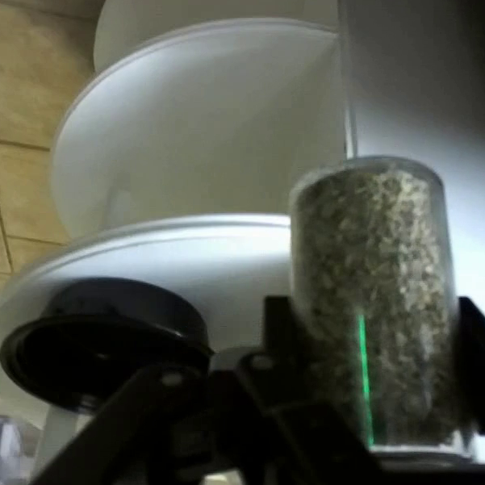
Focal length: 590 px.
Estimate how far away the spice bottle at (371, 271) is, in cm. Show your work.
True size ≈ 7.4 cm
Endpoints: (362, 158), (386, 447)
Apparent size = √((386 − 362)² + (447 − 158)²) = 290 px
Distance from the camera = focal length × true size / apparent size = 590 × 7.4 / 290 = 15.1 cm
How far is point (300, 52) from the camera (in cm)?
59.2
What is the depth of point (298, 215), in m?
0.167
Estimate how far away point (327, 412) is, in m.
0.101
